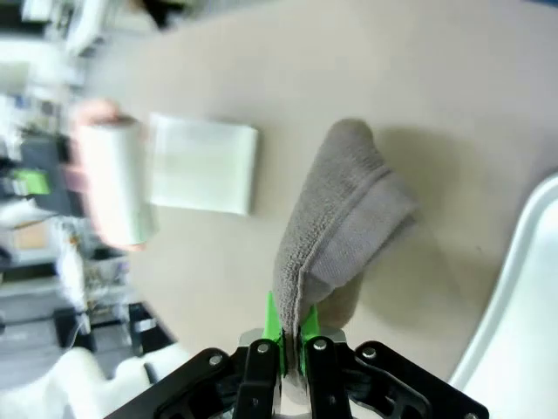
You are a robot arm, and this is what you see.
Camera-wise, the spot at pixel (x=446, y=401) or the spot at pixel (x=32, y=279), which is closer? Answer in a sentence.
Answer:
The spot at pixel (x=446, y=401) and the spot at pixel (x=32, y=279) differ in depth, and the closer of them is the spot at pixel (x=446, y=401).
Please estimate how far the spot at pixel (x=308, y=320) lies from the spot at pixel (x=448, y=375). Reply in plain English.
Answer:
Straight-line distance, the spot at pixel (x=308, y=320) to the spot at pixel (x=448, y=375): 20.9 cm.
Is the spot at pixel (x=259, y=91) nearer than 70 cm to the camera or not?
Answer:
Yes.
Depth to the spot at pixel (x=308, y=320), please. Answer in a sentence.
Answer:
From the look of it, the spot at pixel (x=308, y=320) is 11.8 cm from the camera.
